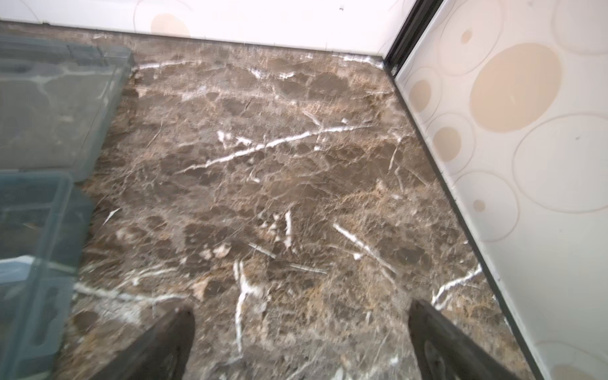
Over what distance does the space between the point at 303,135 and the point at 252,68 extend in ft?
0.456

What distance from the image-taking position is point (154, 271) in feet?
0.667

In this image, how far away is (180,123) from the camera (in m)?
0.276

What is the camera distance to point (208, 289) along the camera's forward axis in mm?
206

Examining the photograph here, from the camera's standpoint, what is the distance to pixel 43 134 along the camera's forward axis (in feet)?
0.764

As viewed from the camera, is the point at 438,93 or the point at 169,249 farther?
the point at 438,93

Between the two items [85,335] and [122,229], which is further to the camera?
[122,229]

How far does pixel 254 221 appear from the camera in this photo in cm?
24.3

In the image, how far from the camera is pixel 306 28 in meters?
0.404

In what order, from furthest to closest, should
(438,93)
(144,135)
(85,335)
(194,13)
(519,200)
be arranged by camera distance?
(438,93), (194,13), (519,200), (144,135), (85,335)

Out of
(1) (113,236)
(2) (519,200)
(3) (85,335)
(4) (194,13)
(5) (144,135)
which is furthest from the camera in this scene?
(4) (194,13)

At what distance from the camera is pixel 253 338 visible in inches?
7.79

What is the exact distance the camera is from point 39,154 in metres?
0.223

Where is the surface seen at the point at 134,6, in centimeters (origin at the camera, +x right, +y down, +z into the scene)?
(-25.6, -25.9, 33.1)

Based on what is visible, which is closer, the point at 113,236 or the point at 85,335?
the point at 85,335

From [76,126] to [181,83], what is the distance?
0.125 meters

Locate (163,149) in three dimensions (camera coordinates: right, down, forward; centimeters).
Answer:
(-16.2, -4.3, 25.6)

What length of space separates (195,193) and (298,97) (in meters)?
0.200

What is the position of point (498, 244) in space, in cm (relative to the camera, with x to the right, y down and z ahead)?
(28.3, 7.5, 32.8)

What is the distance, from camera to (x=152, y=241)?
0.699ft

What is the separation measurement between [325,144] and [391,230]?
5.31 inches

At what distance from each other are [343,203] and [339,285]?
8.9cm

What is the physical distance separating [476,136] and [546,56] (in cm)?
11.1
